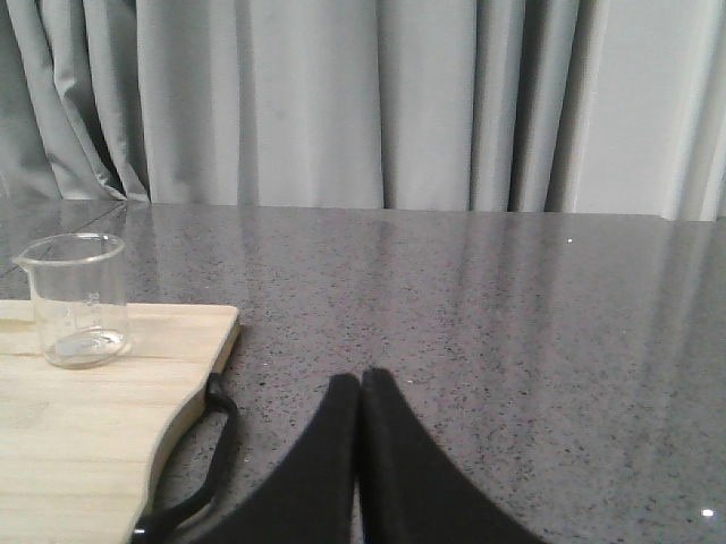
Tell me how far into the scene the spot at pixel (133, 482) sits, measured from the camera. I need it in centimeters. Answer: 21.9 cm
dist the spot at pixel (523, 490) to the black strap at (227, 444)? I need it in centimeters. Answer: 13.6 cm
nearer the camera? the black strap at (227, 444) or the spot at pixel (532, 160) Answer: the black strap at (227, 444)
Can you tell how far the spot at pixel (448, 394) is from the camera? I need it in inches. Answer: 12.4 in
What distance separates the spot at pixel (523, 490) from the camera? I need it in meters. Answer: 0.246 m
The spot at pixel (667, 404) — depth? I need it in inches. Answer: 12.3 in
